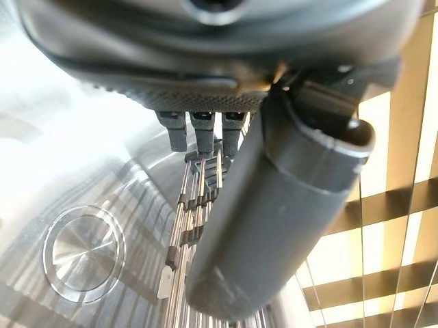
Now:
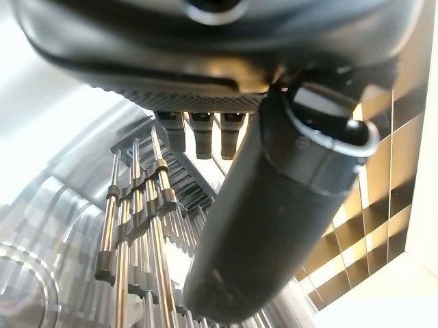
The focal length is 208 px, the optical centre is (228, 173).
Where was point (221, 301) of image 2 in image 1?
on the gripper
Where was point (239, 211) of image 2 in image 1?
on the gripper
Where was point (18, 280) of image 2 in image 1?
[104, 236]
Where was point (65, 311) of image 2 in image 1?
[125, 267]
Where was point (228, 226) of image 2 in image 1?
on the gripper
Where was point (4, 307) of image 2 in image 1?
[93, 254]
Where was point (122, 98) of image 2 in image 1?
hidden
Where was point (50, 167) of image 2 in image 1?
[140, 153]
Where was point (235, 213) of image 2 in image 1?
on the gripper
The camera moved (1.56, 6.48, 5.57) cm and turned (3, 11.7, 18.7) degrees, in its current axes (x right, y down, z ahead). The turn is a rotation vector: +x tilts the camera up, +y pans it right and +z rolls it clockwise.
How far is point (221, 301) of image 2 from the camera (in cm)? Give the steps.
Same point in image 1: it moves with the camera, so can't triangulate
Depth by eye ~ 7.4 cm
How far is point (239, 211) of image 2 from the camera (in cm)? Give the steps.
Same point in image 1: it moves with the camera, so can't triangulate
Depth by eye ~ 6.2 cm
